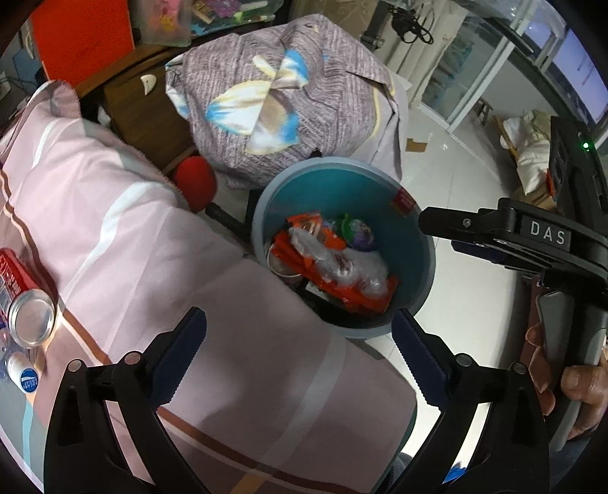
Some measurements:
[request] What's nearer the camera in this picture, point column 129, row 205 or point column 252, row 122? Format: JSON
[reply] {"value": "point column 129, row 205"}
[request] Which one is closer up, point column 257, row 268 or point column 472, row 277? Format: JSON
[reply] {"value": "point column 257, row 268"}
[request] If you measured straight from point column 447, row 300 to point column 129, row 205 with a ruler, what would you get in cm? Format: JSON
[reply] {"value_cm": 94.1}
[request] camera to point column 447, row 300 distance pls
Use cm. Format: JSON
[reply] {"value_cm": 73.4}
